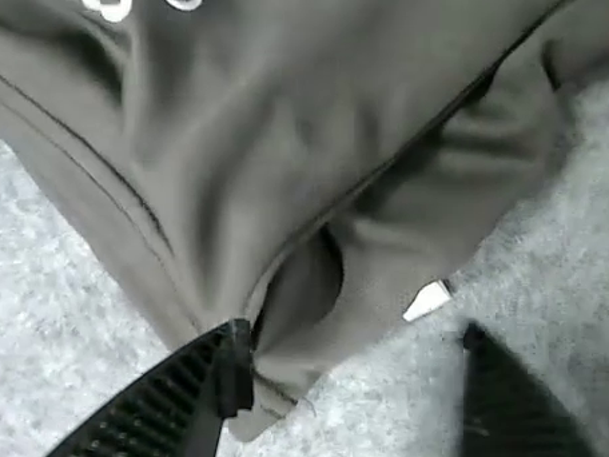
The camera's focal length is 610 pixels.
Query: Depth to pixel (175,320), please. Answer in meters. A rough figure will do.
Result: 0.17 m
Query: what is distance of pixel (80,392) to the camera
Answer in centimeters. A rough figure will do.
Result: 21 cm
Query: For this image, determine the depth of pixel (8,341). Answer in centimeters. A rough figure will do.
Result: 21 cm
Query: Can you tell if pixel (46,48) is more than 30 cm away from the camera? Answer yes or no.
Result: no
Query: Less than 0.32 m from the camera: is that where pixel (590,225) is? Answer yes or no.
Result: yes
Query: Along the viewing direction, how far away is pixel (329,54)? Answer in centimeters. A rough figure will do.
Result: 14 cm
